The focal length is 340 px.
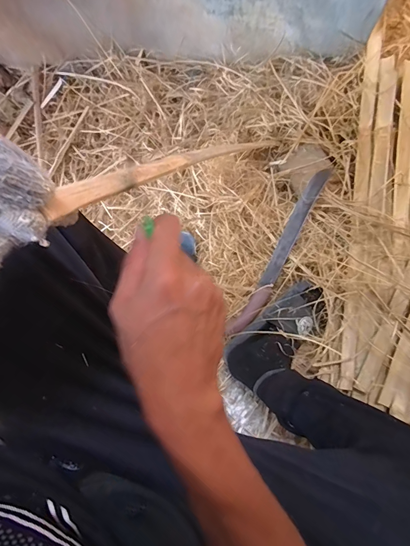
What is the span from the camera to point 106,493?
32.6 centimetres

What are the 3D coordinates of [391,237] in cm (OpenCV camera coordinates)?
(36.8, -7.0, 67.9)

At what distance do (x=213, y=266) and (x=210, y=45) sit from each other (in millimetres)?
528

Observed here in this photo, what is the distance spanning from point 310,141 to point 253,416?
2.056 ft

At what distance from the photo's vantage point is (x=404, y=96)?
2.335ft

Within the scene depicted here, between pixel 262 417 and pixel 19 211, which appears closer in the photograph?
pixel 19 211

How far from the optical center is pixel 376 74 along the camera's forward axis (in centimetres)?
73.9

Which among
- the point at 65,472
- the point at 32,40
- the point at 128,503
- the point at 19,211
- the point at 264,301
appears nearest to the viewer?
the point at 19,211

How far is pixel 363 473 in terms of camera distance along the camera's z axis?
1.250ft

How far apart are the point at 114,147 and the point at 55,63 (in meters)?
0.286

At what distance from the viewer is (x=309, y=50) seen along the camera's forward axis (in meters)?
0.794

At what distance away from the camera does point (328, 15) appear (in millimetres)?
711

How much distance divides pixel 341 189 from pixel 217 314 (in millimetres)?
612

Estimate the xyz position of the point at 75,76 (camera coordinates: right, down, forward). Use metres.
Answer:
(-0.332, -0.503, 0.880)

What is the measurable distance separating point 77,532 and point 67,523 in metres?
0.012

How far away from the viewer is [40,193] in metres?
0.151

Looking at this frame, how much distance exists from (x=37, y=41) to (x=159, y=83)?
1.012 ft

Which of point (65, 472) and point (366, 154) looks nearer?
point (65, 472)

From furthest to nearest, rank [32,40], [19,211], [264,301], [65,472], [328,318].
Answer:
[32,40]
[264,301]
[328,318]
[65,472]
[19,211]

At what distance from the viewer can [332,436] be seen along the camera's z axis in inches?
20.40

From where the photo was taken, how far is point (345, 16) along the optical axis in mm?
709

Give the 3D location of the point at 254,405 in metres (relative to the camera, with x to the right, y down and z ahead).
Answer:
(0.105, 0.283, 0.733)

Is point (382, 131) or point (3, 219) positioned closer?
point (3, 219)
